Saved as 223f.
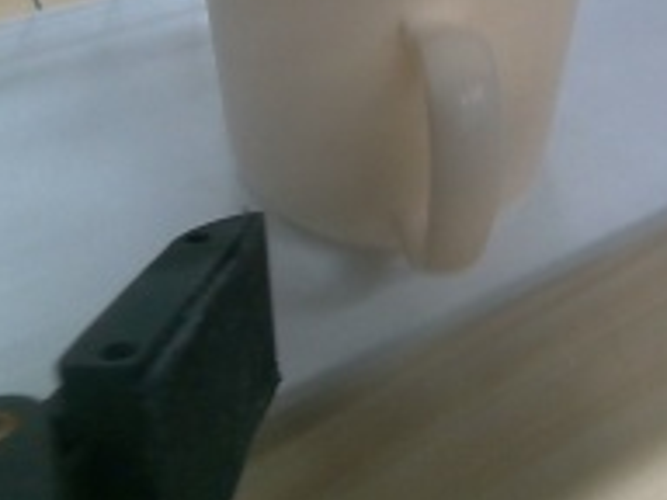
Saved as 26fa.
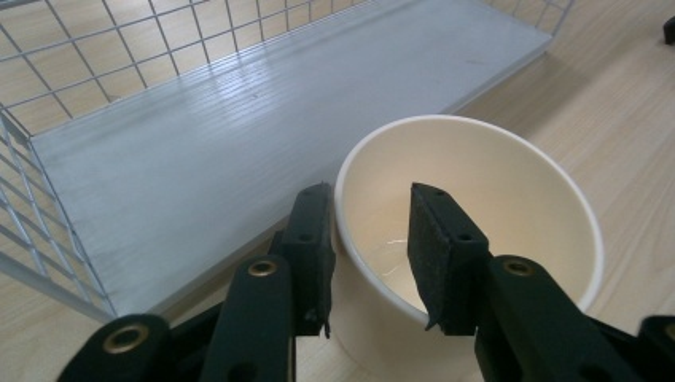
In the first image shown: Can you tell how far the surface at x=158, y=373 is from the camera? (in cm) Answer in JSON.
{"result_cm": 7.1}
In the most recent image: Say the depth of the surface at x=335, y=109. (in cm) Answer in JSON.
{"result_cm": 24.5}
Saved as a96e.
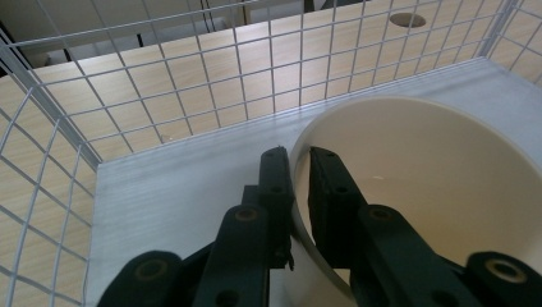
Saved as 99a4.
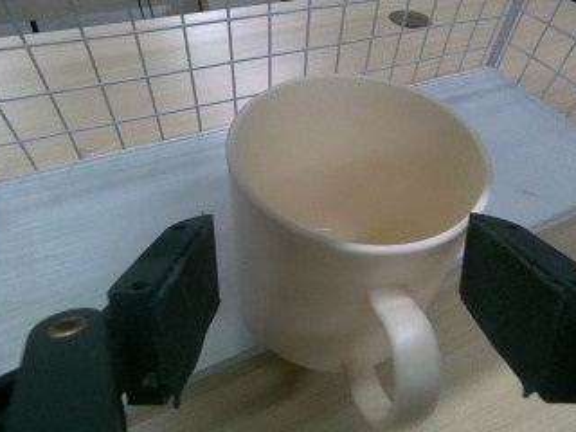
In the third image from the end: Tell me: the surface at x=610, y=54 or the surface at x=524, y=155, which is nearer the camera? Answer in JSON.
{"result": "surface at x=524, y=155"}
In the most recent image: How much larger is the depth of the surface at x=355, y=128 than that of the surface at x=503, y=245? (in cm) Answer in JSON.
{"result_cm": 9.5}
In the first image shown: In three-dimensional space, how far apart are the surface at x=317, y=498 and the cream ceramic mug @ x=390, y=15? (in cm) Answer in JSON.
{"result_cm": 10.4}
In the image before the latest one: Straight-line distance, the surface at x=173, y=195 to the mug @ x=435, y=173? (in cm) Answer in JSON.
{"result_cm": 17.3}
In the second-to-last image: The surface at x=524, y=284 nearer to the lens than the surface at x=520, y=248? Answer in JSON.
{"result": true}
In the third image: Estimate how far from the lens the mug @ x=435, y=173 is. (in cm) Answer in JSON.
{"result_cm": 16.4}
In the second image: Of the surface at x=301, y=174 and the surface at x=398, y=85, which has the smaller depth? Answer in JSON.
{"result": "surface at x=301, y=174"}
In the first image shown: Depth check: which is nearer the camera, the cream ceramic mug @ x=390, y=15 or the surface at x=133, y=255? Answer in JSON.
{"result": "cream ceramic mug @ x=390, y=15"}
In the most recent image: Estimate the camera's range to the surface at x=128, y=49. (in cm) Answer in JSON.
{"result_cm": 36.1}
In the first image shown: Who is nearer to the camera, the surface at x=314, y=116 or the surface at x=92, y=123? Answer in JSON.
{"result": "surface at x=314, y=116"}
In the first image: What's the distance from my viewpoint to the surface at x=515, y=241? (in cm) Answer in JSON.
{"result_cm": 19.1}
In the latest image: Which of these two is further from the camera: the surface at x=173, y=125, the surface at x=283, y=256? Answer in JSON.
{"result": "surface at x=173, y=125"}
